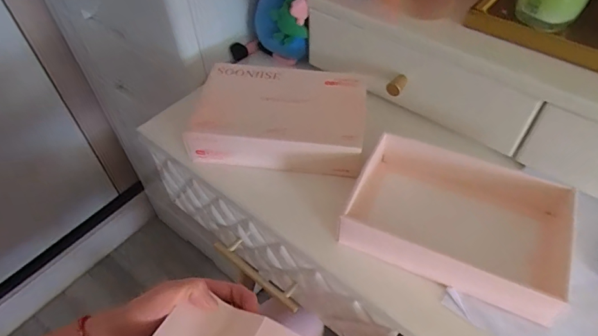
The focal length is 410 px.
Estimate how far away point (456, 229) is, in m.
0.39
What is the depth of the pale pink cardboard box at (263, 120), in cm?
50.2
